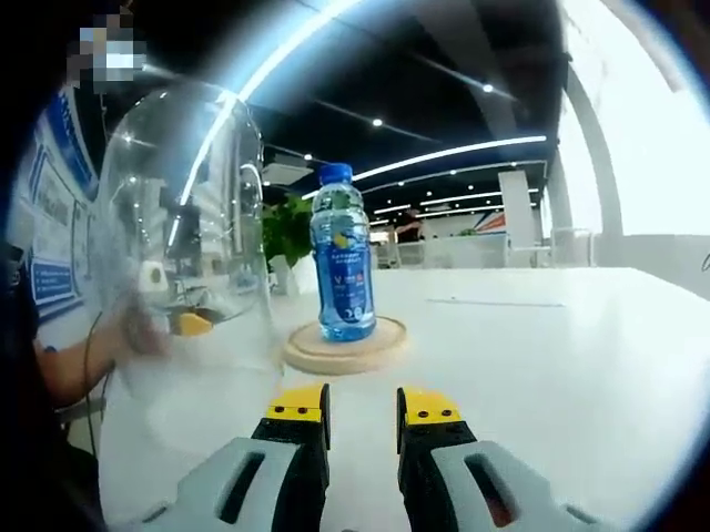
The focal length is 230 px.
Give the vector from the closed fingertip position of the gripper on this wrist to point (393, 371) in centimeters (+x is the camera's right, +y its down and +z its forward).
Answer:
(1.7, 4.2, 8.7)

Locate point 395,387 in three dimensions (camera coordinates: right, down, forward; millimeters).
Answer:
(27, 100, 185)

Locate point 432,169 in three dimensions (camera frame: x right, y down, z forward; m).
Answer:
(1.365, -2.080, 4.269)

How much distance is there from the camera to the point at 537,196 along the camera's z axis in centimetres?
417.4

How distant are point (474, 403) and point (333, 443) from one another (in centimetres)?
10.5

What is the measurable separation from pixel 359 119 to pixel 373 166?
55.94 inches

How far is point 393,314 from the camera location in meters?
0.42

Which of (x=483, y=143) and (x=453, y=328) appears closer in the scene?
(x=453, y=328)

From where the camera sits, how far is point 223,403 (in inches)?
6.11

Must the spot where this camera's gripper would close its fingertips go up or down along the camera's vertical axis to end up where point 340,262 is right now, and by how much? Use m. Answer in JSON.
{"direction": "up", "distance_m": 0.066}

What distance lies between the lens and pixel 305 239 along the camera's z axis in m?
0.65

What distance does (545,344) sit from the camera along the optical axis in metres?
0.20

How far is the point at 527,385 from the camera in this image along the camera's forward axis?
14.3cm

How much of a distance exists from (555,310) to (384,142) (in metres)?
3.78

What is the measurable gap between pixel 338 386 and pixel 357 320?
0.274 ft

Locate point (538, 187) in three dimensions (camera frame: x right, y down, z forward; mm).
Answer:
(3961, -1922, 4001)

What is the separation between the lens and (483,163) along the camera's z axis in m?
3.88

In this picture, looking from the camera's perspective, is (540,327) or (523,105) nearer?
(540,327)

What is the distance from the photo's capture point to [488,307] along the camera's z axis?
38.6 cm

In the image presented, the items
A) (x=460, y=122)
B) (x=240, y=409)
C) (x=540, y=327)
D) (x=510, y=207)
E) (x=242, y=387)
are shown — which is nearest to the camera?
(x=240, y=409)

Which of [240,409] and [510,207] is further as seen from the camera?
[510,207]

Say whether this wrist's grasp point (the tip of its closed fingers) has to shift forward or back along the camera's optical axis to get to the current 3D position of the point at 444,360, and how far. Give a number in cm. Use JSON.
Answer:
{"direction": "forward", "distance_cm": 9.4}

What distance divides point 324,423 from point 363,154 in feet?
13.83

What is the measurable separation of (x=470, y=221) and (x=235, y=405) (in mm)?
5409

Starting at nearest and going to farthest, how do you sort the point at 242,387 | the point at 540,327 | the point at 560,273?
the point at 242,387
the point at 540,327
the point at 560,273

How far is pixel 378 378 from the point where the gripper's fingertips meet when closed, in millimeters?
89

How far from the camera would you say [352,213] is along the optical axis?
0.824 feet
